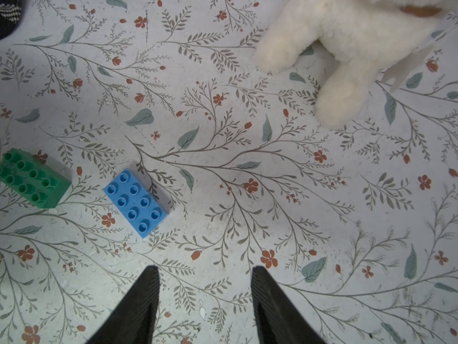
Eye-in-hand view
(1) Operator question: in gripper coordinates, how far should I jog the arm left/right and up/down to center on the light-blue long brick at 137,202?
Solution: Left by 0.070 metres, down by 0.030 metres
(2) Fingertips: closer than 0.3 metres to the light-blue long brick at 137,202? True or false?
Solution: True
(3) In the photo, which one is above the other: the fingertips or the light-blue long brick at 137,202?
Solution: The light-blue long brick at 137,202
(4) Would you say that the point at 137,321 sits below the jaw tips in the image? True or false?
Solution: True
